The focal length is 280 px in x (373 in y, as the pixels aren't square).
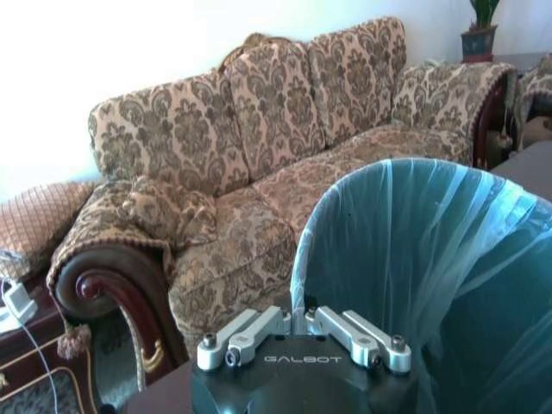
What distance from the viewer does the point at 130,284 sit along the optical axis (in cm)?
100.9

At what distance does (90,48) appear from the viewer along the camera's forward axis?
1548mm

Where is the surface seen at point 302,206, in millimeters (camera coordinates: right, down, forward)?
(105, -8, 1304)

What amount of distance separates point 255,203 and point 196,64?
85.7cm

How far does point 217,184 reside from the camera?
1607 millimetres

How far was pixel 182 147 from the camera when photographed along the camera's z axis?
1529mm

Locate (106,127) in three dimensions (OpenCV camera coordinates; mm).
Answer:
(-869, -306, 1399)

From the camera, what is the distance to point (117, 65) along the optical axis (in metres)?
1.615

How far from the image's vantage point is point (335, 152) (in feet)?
5.899

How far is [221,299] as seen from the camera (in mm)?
1109

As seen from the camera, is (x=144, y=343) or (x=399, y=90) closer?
(x=144, y=343)

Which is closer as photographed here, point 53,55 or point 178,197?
point 178,197

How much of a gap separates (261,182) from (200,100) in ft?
1.581

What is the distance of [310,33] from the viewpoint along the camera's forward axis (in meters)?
2.019

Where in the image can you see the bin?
(431, 285)

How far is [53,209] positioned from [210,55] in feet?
3.545

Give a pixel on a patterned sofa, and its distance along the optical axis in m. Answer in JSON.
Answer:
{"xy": [259, 156], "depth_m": 1.700}

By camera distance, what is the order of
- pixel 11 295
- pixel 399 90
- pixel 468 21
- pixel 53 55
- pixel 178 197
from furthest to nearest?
pixel 468 21 > pixel 399 90 > pixel 53 55 > pixel 178 197 > pixel 11 295

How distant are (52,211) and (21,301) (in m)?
0.401
